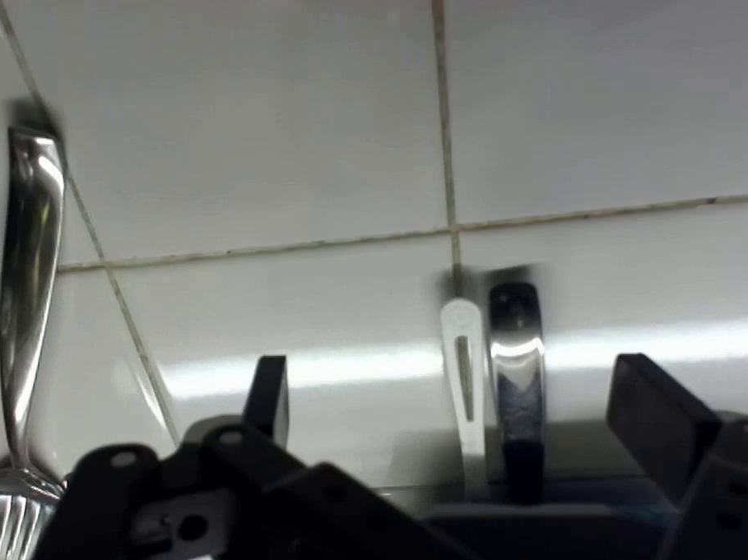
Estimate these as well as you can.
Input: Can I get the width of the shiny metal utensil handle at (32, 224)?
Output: approx. 16 mm
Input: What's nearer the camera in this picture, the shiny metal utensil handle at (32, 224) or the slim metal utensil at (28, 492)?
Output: the shiny metal utensil handle
